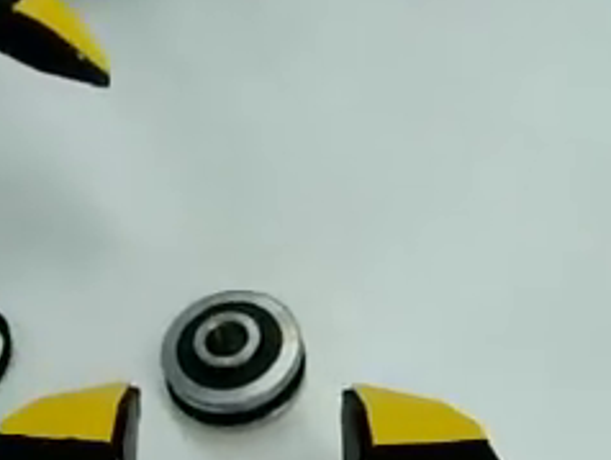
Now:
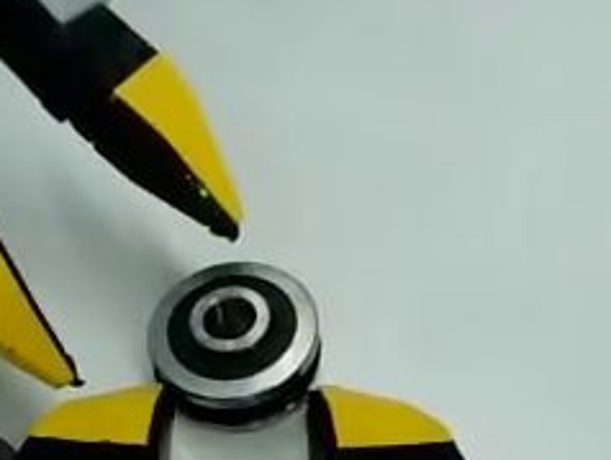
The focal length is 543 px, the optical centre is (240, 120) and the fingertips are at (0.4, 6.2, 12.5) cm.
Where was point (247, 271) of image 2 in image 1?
[242, 297]
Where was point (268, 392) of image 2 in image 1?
[262, 397]
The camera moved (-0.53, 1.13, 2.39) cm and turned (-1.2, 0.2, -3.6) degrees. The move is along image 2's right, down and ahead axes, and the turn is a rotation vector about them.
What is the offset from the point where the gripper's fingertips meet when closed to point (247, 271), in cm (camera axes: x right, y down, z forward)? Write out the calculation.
In image 1: (242, 297)
Lens distortion: small
Corrected for the turn = (242, 297) rotated by (1.2, -0.2, 3.6) degrees = (229, 284)
Parallax in x = 229 − 247 = -18 px
Pixels from centre = 229 − 240 = -11 px
Depth = (focal length × move right − pixels from centre × move ahead) / parallax = (543 × (-0.53) − (-11) × 2.39) / (-18) = (-287.79 − (-26.29)) / (-18) = -261.5 / (-18) = 14.5 cm
Right of the camera = (x − centre x) × depth / focal length = (247 − 240) × 14.5 / 543 = 0.2 cm
Down from the camera = (y − centre y) × depth / focal length = (271 − 120) × 14.5 / 543 = 4.0 cm
Offset = (right, down, depth) − fingertips = (0.2, 4.0, 14.5) − (0.4, 6.2, 12.5) = (-0.2, -2.2, 2.0) cm
If I closed now, would that point be between the fingertips? no
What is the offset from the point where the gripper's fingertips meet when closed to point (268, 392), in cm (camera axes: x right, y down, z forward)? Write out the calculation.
In image 1: (262, 397)
Lens distortion: too large to triangulate
Depth by eye ≈ 11.1 cm
Right of the camera ≈ 0.6 cm
Down from the camera ≈ 6.1 cm
Offset = (right, down, depth) − fingertips = (0.6, 6.1, 11.1) − (0.4, 6.2, 12.5) = (0.2, -0.1, -1.4) cm
If I closed now, would that point be between the fingertips? yes
